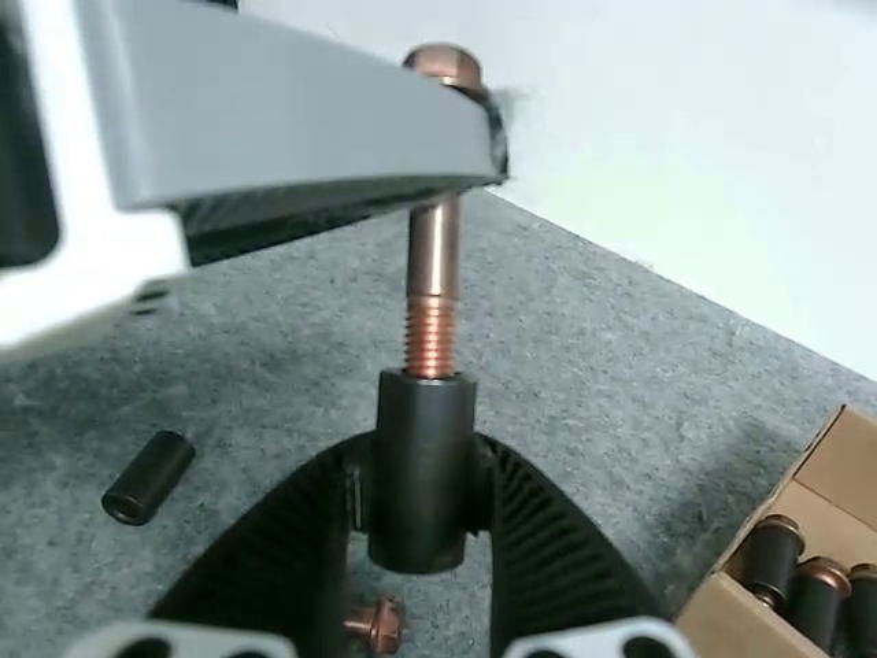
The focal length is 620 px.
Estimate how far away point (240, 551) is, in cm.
8.7
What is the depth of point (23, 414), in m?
0.25
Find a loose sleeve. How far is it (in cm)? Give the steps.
Position in the image: (148, 477)
Opposite edges: (130, 462), (169, 494)
Span in pixels = sqrt((169 - 130)**2 + (494 - 462)**2) = 50 px
Actual span ~ 1.9 cm
Depth = focal length * actual span / span in pixels = 620 * 1.9 / 50 = 23.6 cm
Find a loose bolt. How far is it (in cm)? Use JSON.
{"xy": [374, 623], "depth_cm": 20.1}
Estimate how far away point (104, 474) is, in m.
0.24
